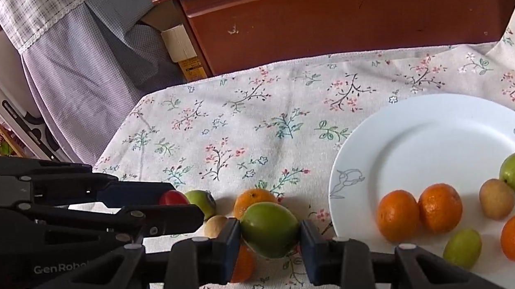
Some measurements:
### gripper aperture needed for the green fruit seen at (x=269, y=229)? Measure in inches.
about 1 inch

### Is it the small orange seen at (x=440, y=204) or the smooth white plate that's farther from the camera?
the smooth white plate

### Let me check the distance from the green fruit seen at (x=269, y=229) to the smooth white plate seen at (x=454, y=139). Measure in inches.
about 8 inches

